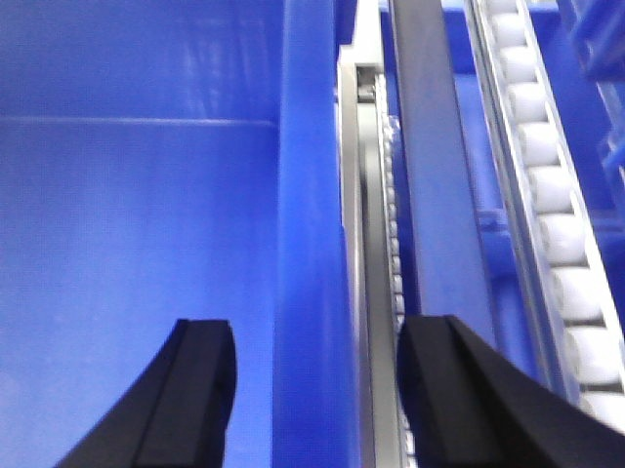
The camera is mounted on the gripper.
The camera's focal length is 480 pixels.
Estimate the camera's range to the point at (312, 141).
180 mm.
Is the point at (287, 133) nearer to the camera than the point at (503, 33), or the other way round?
The point at (287, 133).
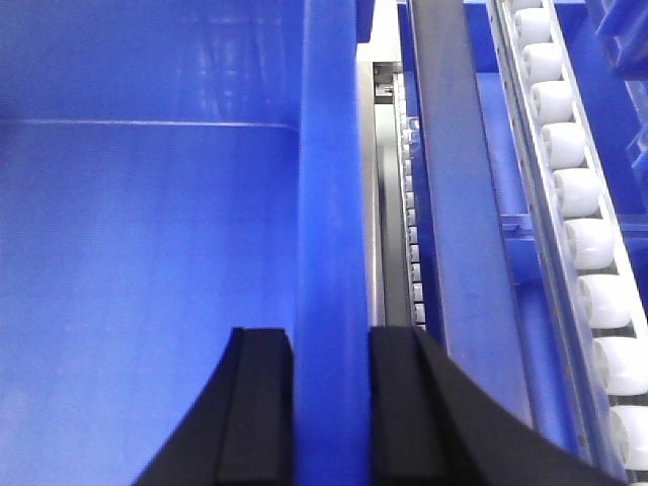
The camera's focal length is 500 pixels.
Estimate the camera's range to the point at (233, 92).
289 mm.
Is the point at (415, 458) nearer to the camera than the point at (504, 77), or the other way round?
The point at (415, 458).
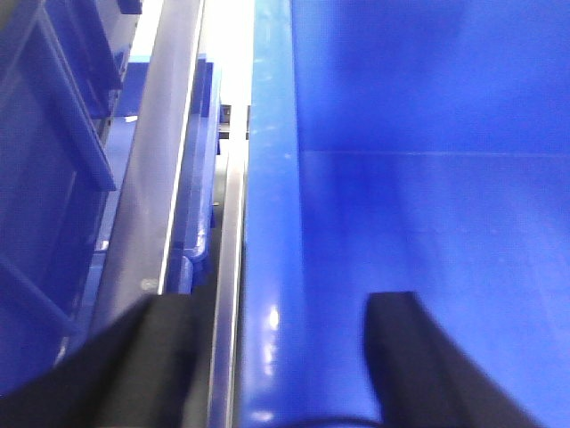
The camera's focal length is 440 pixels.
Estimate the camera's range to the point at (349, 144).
340 mm.
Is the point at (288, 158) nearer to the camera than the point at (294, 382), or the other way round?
The point at (294, 382).
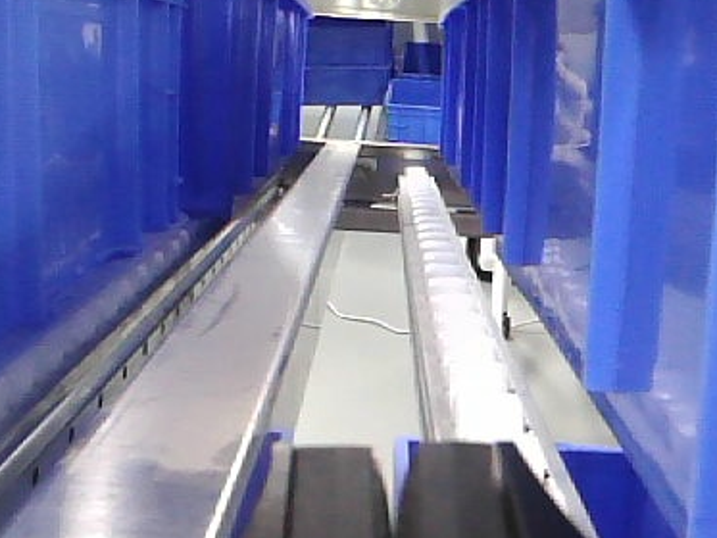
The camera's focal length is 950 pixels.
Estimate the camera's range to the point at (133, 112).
472 mm.
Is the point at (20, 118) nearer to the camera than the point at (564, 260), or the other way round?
The point at (20, 118).
